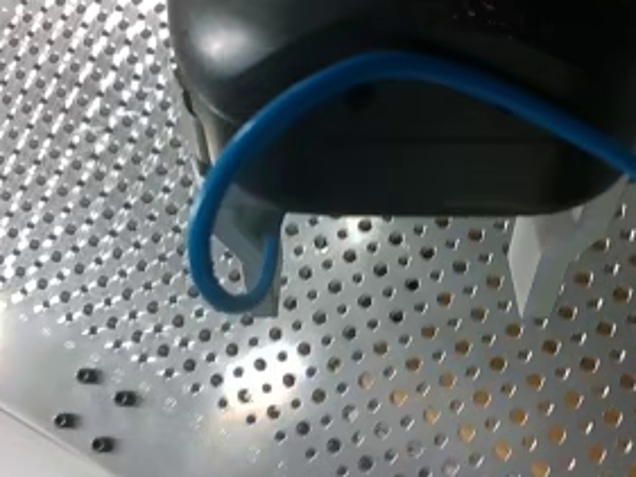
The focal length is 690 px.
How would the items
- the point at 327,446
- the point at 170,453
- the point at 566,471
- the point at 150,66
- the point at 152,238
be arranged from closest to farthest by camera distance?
the point at 566,471
the point at 327,446
the point at 170,453
the point at 152,238
the point at 150,66

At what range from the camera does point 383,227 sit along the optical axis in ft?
1.290

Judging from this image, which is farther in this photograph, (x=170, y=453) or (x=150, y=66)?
(x=150, y=66)

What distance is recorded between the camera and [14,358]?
0.450 metres

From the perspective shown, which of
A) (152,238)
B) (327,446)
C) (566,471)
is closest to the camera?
(566,471)

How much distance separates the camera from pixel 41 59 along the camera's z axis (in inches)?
19.67

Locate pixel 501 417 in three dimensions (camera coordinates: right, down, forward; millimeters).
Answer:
(95, 93, 350)

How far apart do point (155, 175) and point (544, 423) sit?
27.8 cm

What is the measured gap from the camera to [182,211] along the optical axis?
17.19 inches

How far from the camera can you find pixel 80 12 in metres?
0.500

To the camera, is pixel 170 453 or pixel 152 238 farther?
pixel 152 238

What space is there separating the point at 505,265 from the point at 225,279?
164 mm

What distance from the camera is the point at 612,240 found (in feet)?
1.158

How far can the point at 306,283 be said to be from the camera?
0.400 m

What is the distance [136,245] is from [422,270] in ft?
0.605

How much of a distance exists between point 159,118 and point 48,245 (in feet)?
0.362

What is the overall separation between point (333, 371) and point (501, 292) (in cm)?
10.2

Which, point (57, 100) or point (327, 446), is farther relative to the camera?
point (57, 100)

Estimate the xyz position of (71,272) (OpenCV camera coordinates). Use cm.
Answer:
(-15.8, 2.2, 45.1)

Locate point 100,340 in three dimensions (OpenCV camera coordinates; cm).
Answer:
(-13.5, 6.4, 43.3)

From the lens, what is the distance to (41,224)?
46.6cm

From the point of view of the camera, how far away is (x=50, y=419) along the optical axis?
43.2 centimetres

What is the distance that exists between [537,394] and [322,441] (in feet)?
0.390
